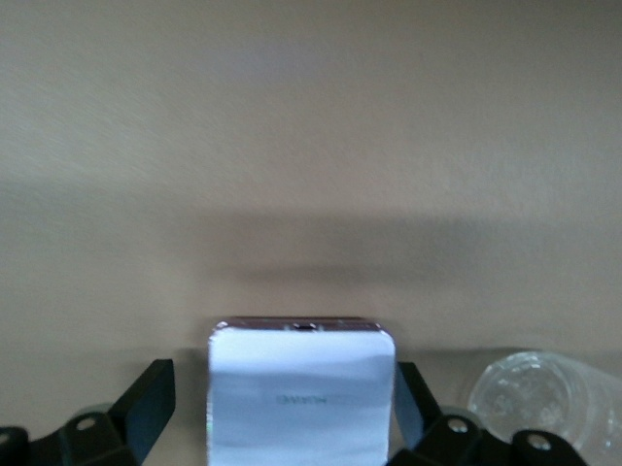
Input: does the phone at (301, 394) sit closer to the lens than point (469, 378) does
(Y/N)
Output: Y.
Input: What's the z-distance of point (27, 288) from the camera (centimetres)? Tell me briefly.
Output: The range from the camera to point (27, 288) is 14.9 centimetres.
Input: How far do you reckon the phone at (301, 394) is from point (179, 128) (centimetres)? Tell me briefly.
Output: The distance from the phone at (301, 394) to point (179, 128) is 11.7 centimetres.
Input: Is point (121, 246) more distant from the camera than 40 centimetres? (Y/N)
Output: N.
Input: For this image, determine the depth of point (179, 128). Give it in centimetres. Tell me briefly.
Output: The distance between the lens and point (179, 128) is 15.0 centimetres.
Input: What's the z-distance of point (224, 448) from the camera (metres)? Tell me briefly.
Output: In camera coordinates, point (224, 448) has a depth of 0.149 metres.
